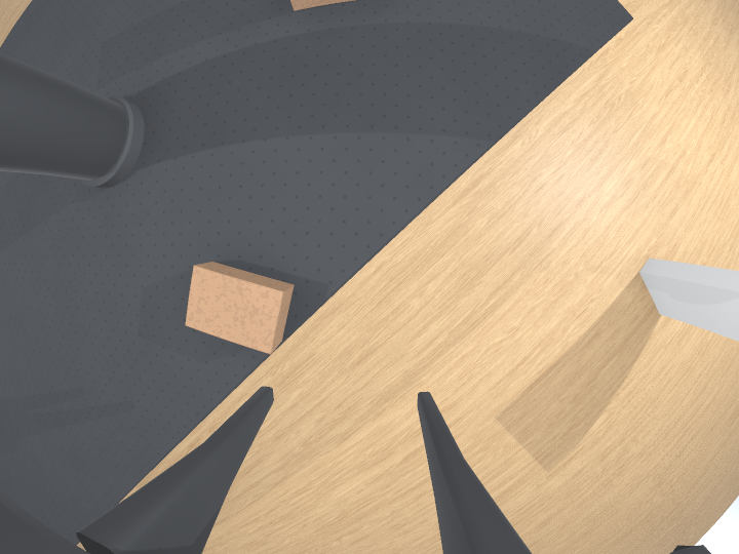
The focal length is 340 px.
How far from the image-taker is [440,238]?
41.80 inches

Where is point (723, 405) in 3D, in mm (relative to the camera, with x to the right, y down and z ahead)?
(2250, 820, 1165)

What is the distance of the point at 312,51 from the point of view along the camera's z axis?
23.4 centimetres

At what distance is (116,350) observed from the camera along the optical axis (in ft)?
0.885

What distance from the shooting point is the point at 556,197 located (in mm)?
1038

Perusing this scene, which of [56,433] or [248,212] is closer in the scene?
[248,212]

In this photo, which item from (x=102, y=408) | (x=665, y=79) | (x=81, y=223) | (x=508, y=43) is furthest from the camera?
(x=665, y=79)

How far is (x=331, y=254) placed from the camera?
25.6 cm

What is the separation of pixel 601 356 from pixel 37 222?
64.21 inches

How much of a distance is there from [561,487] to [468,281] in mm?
1160

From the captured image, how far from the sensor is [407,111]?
0.791ft

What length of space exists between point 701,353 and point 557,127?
1421mm

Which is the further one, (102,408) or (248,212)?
(102,408)

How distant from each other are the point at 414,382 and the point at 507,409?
39.6 cm

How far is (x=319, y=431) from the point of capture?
1.155m

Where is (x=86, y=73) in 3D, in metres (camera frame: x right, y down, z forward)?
(-0.317, -0.228, 0.232)

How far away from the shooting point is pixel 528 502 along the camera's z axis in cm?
120.8

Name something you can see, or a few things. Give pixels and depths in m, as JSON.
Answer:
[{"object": "box", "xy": [238, 306], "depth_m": 0.227}]
